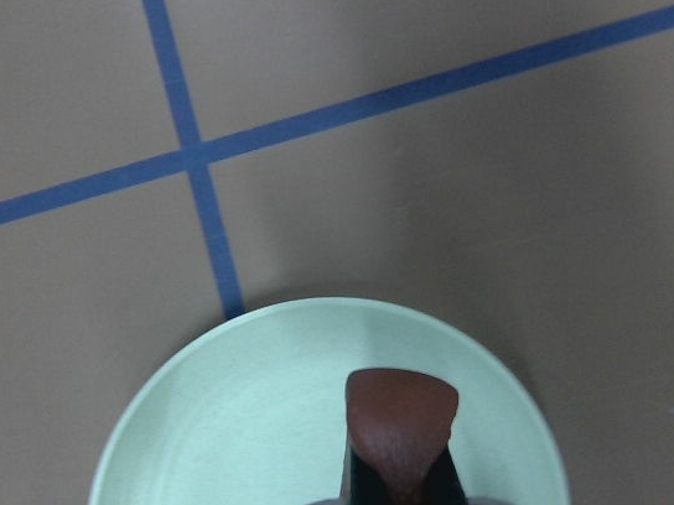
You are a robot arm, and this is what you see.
Depth reading at the point at (466, 219)? No need to be exact. Somewhere near 26 cm.
How far back from the lens is the point at (291, 402)? No need to be exact. Roughly 25 cm.
Measure the straight-line distance from the point at (496, 217) to the point at (157, 73). No need to be exact. Close to 17 cm.
What's the depth of the point at (166, 57) in this frame? No need to be exact. Looks like 26 cm.
